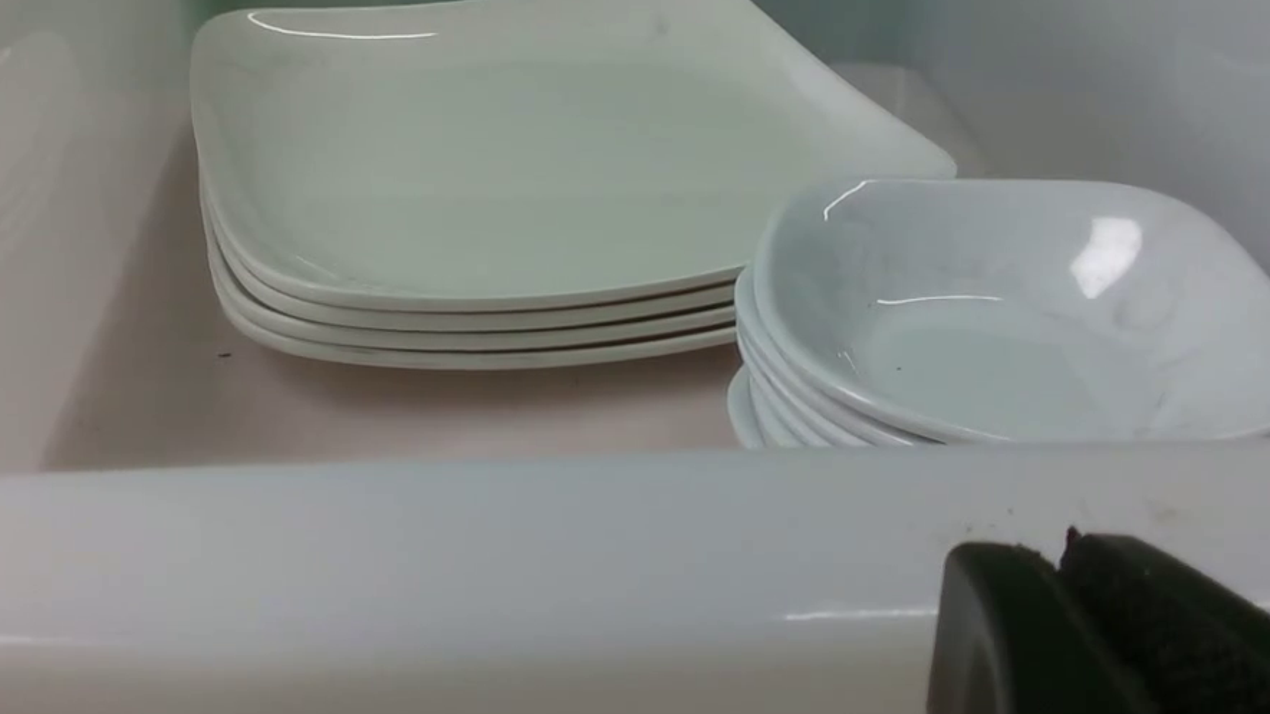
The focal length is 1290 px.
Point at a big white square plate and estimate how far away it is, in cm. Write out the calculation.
Position in the image: (535, 148)
Endpoints: (206, 177), (886, 112)
Apparent size = √((886 - 206)² + (177 - 112)²) = 683 px
Real size ≈ 23.4 cm
Distance from the camera = focal length · real size / apparent size = 1290 · 23.4 / 683 = 44.2 cm
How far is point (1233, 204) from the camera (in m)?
0.367
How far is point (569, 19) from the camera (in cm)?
55.6
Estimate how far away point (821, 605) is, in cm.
12.2
